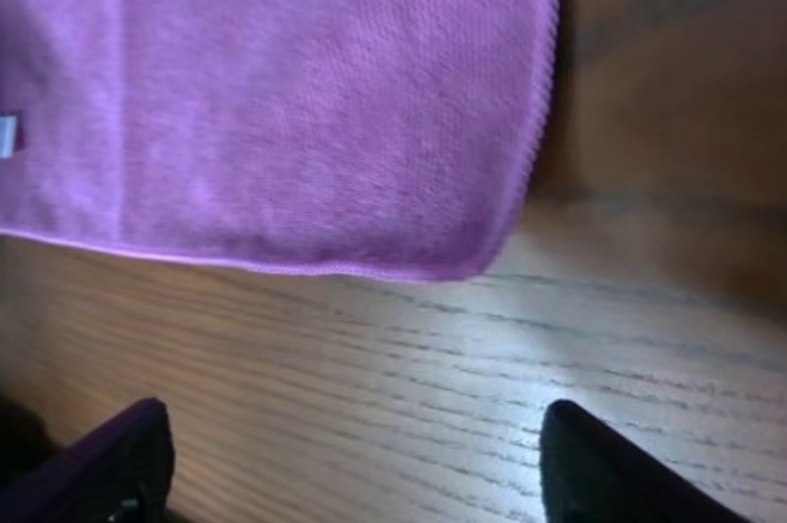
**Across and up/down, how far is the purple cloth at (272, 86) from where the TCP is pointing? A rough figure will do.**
Left by 3cm, then up by 4cm

